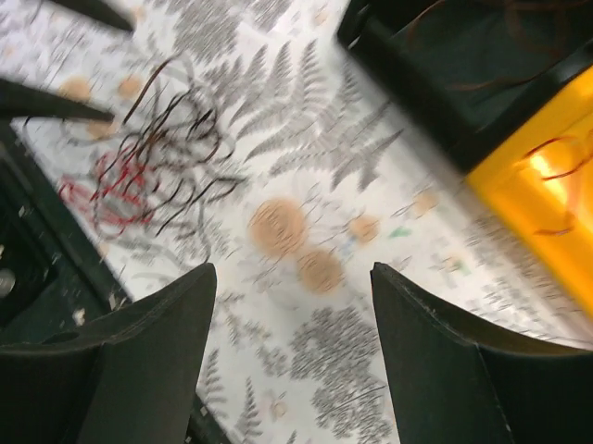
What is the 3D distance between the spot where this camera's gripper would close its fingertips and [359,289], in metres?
0.09

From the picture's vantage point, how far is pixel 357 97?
0.25 m

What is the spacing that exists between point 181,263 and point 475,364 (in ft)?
0.74

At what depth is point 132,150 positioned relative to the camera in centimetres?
28.3

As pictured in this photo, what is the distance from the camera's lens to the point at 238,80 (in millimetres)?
274

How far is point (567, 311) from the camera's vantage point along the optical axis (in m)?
0.20

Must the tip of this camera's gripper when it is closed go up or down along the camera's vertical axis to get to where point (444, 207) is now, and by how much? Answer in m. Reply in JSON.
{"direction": "up", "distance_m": 0.031}

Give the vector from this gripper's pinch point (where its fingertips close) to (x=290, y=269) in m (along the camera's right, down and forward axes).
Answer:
(-0.003, 0.010, 0.092)

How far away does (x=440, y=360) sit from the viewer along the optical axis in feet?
0.26

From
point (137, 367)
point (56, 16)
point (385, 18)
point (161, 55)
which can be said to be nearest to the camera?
point (137, 367)

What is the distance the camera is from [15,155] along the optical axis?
12.24 inches

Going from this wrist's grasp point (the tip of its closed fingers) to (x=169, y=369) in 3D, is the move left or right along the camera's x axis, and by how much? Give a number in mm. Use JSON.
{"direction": "left", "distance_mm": 33}

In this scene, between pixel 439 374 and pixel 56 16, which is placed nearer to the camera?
pixel 439 374

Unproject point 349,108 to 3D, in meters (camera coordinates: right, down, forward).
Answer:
(0.037, -0.081, 0.251)

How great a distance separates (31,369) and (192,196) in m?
0.23

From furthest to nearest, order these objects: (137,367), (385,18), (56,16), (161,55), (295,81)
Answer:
(56,16) > (161,55) > (295,81) > (385,18) > (137,367)

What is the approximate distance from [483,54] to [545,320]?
17.0 cm

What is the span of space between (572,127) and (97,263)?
316 mm

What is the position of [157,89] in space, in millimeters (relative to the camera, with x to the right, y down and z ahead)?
(-111, -109, 288)

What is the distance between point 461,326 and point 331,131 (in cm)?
19.0

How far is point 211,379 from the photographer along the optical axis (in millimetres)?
241

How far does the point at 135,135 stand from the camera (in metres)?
0.28

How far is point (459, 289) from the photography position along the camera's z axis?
218mm

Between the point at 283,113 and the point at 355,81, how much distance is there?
5.4 centimetres

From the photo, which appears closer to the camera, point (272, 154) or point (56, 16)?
point (272, 154)

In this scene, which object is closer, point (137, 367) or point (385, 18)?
point (137, 367)

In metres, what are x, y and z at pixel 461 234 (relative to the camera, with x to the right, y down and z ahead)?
(0.101, 0.005, 0.223)
